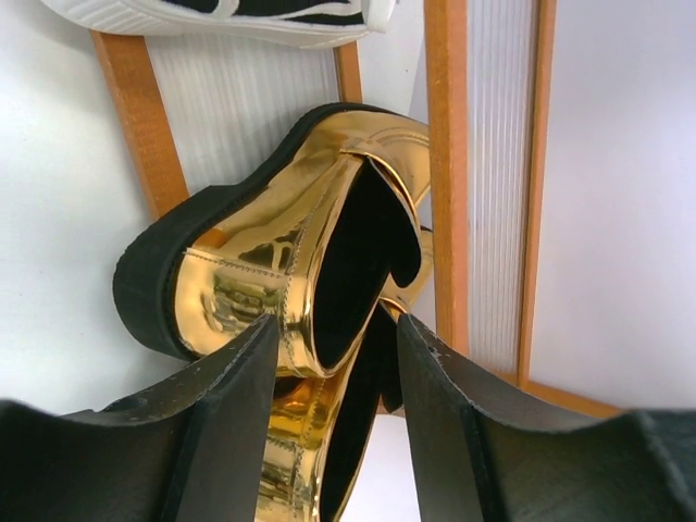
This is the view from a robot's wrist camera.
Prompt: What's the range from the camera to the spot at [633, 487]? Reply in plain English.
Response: The spot at [633, 487] is at a depth of 1.3 in.

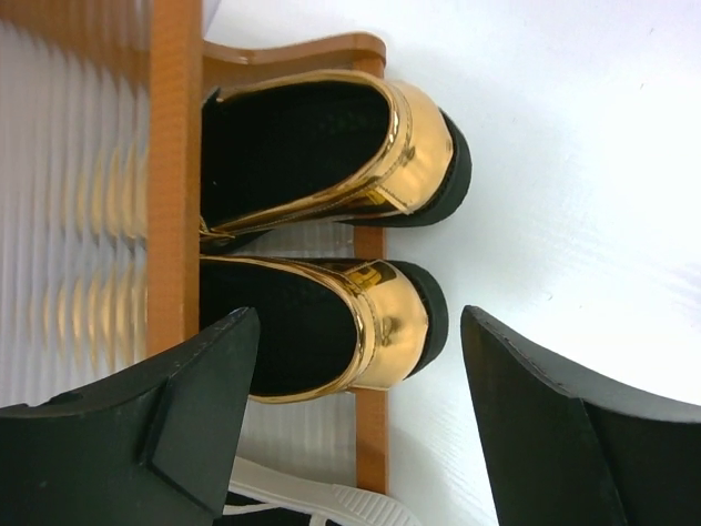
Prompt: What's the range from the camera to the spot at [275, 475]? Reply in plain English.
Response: The spot at [275, 475] is at a depth of 11.0 in.

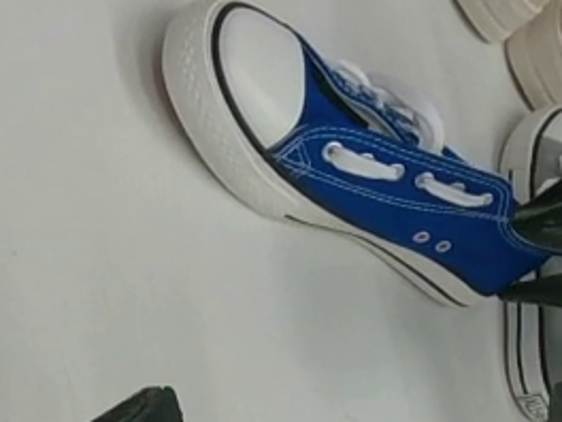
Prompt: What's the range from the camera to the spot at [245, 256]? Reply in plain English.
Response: The spot at [245, 256] is at a depth of 15.0 in.

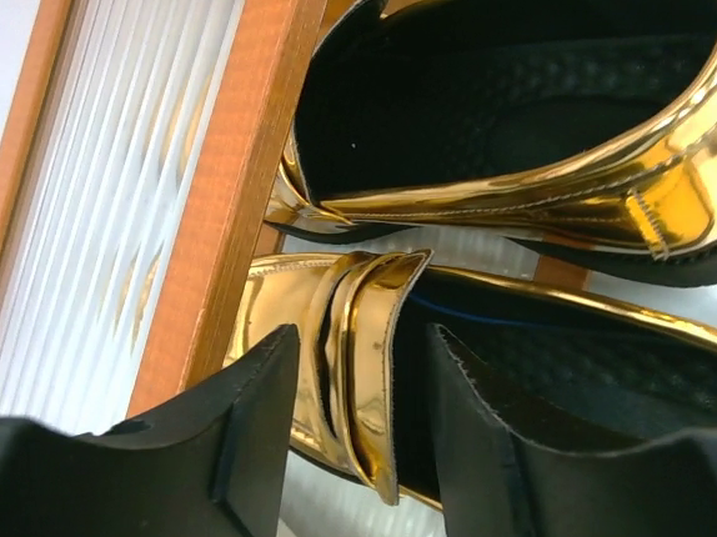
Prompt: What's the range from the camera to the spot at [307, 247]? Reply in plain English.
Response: The spot at [307, 247] is at a depth of 11.0 in.

